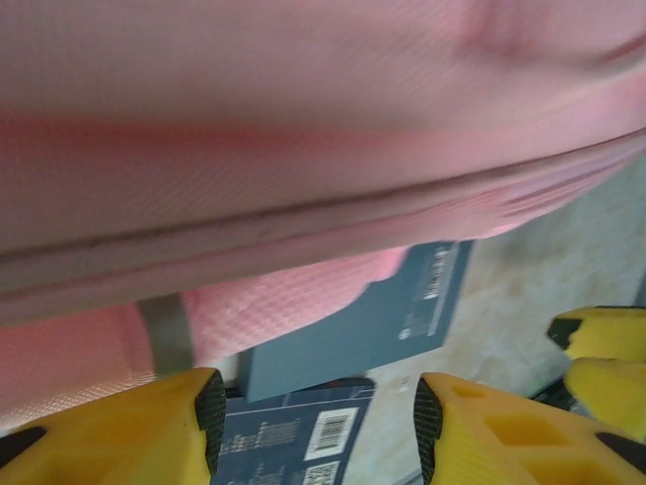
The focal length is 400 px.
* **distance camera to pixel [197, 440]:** 0.077 meters
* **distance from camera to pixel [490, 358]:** 0.348 meters
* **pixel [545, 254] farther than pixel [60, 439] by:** 0.286 meters
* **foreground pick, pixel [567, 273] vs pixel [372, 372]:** pixel [372, 372]
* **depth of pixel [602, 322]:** 0.239 meters
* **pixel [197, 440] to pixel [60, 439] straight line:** 0.024 meters
